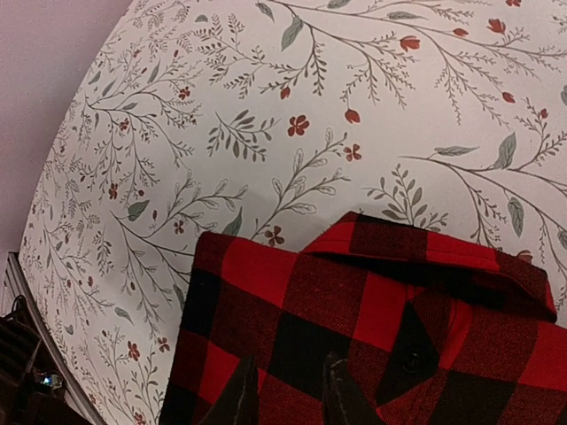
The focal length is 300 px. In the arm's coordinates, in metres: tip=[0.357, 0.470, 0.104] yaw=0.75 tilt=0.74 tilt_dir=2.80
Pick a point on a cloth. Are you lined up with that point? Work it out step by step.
Cloth: at (439, 320)
Spot straight below the gripper: (329, 335)
Error right in the image ~ 0.054 m
Error up in the image ~ 0.003 m
Image right, in the arm's axes = (cos(yaw), sin(yaw)) = (cos(0.75), sin(0.75)) = (0.732, 0.682)
Image up, in the arm's axes = (-sin(yaw), cos(yaw)) = (-0.682, 0.732)
Move = error right * image right + error up * image up = 0.054 * (0.732, 0.682) + 0.003 * (-0.682, 0.732) = (0.037, 0.039) m
New position = tip + move = (0.357, 0.470) + (0.037, 0.039) = (0.394, 0.509) m
Distance to move = sqrt(0.037**2 + 0.039**2) = 0.054 m
Lined up (within 0.02 m)? 0.054 >= 0.02, so no
